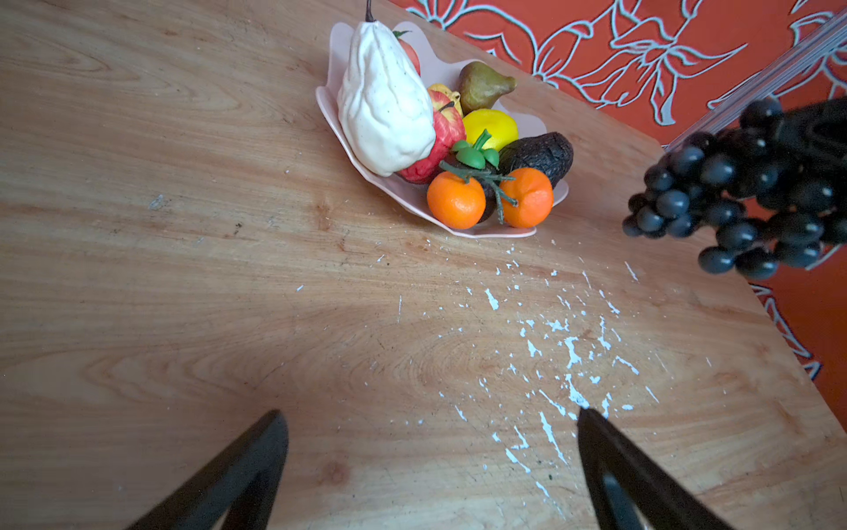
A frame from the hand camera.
In the picture from the camera on the wrist, what's the up/down difference between the grapes at x=719, y=169 and the gripper's direction line? Use inches. 1.8 up
Left of the end effector or right of it, where's the grapes at x=719, y=169? right
Forward gap along the tool axis between gripper tips and the grapes at x=719, y=169? Use inches. Leave out the unit. 5.8
